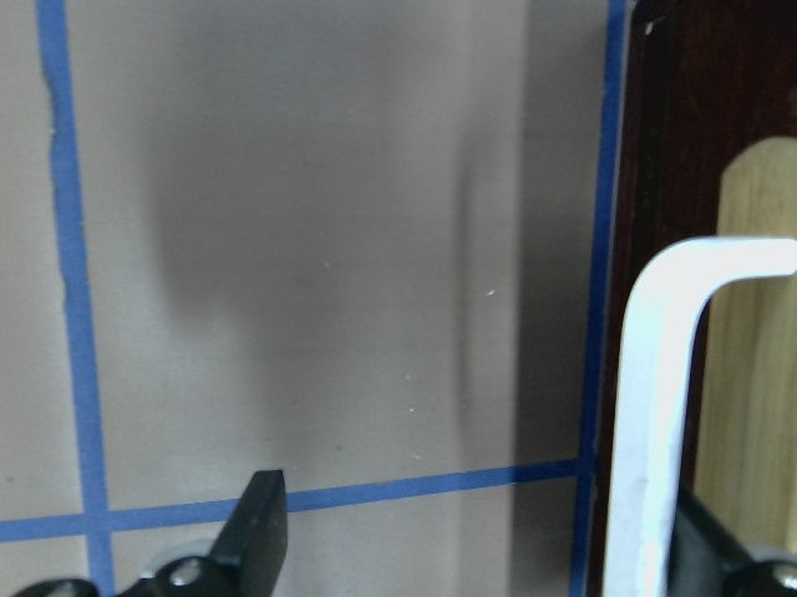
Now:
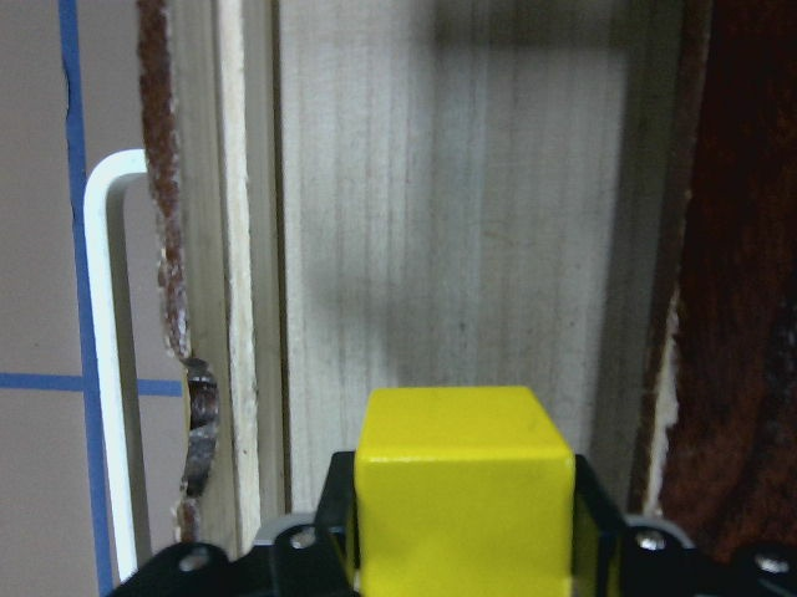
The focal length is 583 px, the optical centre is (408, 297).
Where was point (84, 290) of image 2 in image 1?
[83, 393]
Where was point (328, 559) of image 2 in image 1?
on the gripper
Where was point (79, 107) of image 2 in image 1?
[70, 131]
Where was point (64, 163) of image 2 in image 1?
[47, 214]
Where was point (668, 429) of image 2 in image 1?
out of view
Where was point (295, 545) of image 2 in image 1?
on the gripper
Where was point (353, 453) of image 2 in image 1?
moved
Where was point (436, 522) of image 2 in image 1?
out of view
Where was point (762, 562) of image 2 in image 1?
on the gripper
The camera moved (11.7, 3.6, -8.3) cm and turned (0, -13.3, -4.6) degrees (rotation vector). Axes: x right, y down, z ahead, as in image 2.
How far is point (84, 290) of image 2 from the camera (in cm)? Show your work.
Same point in image 1: (83, 393)
Lens distortion: small
With the camera's turn undone = (83, 393) rotated by (0, 13.3, 4.6) degrees = (237, 365)
Parallax in x = 237 − 84 = 153 px
Pixels from centre = 237 − 408 = -171 px
Depth = (focal length × move right − pixels from centre × move ahead) ÷ parallax = (583 × 11.7 − (-171) × (-8.3)) ÷ 153 = (6821.1 − 1419.3) ÷ 153 = 5401.8 ÷ 153 = 35.3 cm
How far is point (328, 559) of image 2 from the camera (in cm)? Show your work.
Same point in image 1: it moves with the camera, so can't triangulate
Depth by eye ≈ 10.2 cm
